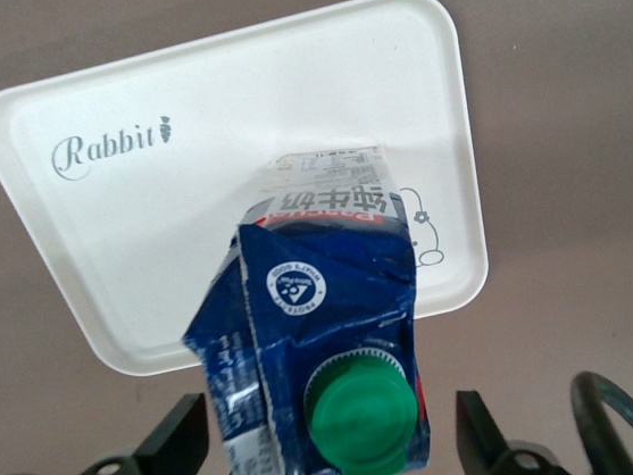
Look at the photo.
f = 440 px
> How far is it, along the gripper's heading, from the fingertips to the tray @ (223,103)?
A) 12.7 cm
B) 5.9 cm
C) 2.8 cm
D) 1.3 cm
A
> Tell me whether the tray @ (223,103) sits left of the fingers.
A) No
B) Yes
B
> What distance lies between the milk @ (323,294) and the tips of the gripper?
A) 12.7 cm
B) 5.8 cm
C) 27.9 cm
B
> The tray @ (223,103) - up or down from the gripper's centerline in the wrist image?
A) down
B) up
B
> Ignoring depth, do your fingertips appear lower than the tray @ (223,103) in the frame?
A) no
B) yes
B
